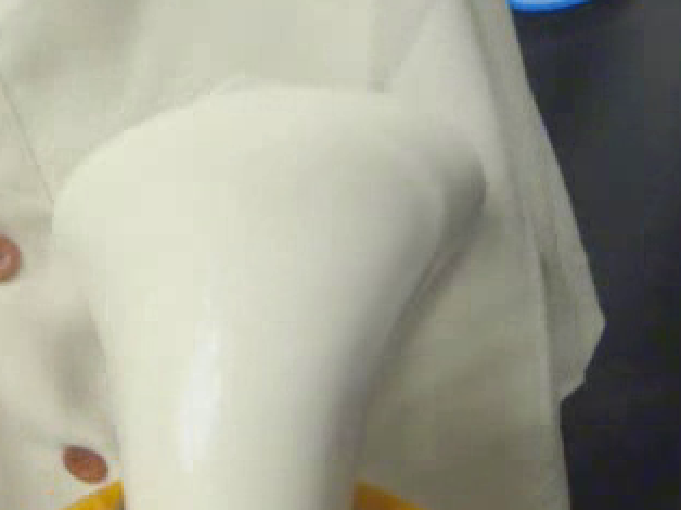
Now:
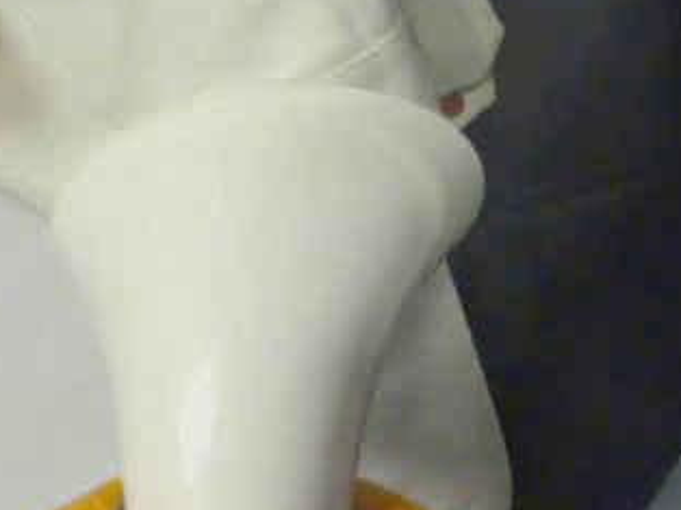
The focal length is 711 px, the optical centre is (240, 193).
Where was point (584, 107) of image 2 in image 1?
[640, 296]
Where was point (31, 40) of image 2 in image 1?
hidden
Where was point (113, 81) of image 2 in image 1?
out of view
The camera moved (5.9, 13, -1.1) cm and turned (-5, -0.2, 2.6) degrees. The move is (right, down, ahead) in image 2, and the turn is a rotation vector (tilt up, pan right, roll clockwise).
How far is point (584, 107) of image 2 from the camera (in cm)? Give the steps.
Match in image 1: (640, 296)
Lens distortion: too large to triangulate
Depth ≈ 58.7 cm
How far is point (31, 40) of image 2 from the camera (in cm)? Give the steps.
Match in image 1: hidden, so can't triangulate
Depth ≈ 20.9 cm
